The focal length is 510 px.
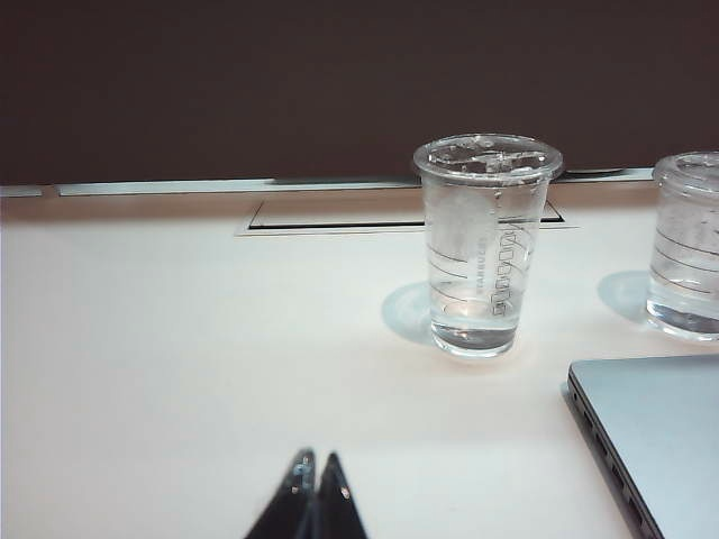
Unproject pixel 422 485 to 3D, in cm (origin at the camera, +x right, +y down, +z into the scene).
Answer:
(3.0, 11.8, 28.1)

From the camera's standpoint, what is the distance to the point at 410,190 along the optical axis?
0.720 meters

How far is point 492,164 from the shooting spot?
325 mm

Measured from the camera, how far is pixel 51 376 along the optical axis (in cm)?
37.3

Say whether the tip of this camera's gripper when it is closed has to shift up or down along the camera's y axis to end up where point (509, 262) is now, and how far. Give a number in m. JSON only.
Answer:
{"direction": "up", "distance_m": 0.044}

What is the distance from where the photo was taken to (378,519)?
0.864 ft

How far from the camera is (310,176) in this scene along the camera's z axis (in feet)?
2.309

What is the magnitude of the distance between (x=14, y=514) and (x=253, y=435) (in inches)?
5.09

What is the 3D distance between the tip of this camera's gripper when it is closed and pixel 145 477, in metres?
0.241

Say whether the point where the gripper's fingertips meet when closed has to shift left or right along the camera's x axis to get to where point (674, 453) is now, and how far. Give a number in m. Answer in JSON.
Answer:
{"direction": "right", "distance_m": 0.170}

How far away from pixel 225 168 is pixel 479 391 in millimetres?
500

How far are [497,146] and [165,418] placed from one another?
11.16 inches

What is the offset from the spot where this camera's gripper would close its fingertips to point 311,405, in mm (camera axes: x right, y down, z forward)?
(-29, 52, 243)

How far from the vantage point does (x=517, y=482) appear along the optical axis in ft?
0.923

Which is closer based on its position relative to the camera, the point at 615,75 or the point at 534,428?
the point at 534,428

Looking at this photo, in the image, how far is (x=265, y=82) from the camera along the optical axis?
2.100ft

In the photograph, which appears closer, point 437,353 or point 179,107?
point 437,353

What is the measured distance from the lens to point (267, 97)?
64.9 centimetres

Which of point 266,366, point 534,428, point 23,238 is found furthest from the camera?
point 23,238

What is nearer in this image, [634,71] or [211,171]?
[634,71]

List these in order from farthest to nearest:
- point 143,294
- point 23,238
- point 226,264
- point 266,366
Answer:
point 23,238, point 226,264, point 143,294, point 266,366

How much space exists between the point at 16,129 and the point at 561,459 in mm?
763

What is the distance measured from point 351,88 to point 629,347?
17.34 inches

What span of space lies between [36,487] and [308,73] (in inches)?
20.32

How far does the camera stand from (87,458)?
304mm

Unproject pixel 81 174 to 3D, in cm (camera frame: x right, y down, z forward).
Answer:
(-40.2, -13.5, 71.6)

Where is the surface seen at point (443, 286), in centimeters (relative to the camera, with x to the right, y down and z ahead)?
(5.3, 1.1, 36.2)
